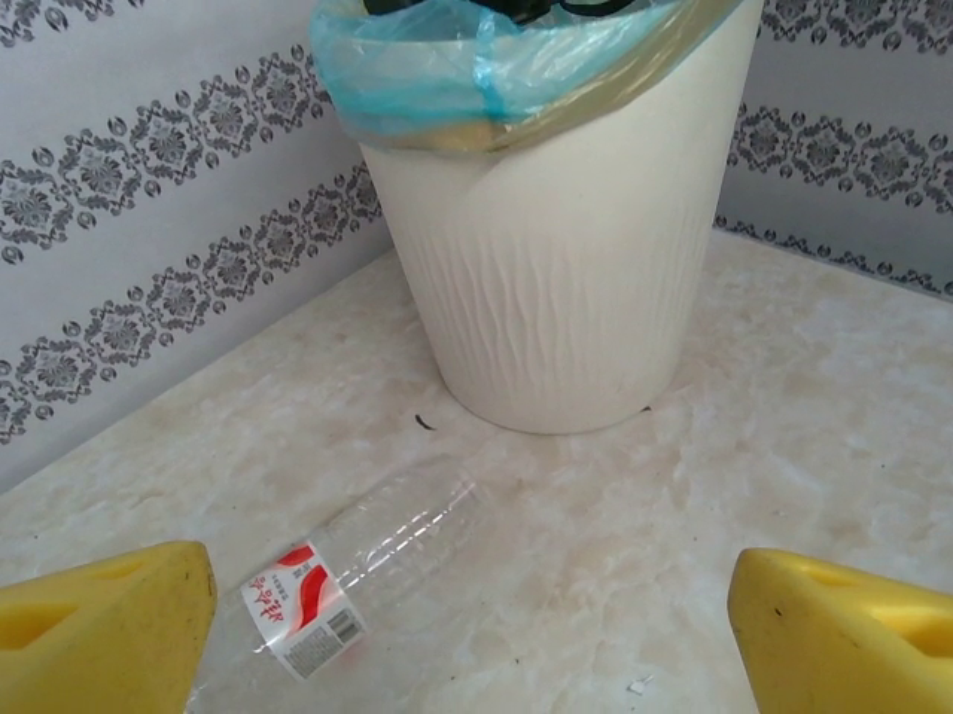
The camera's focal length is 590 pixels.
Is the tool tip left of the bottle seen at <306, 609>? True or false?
false

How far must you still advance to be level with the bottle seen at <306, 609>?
16.5cm

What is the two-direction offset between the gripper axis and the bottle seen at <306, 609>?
left 9.3cm and down 19.8cm

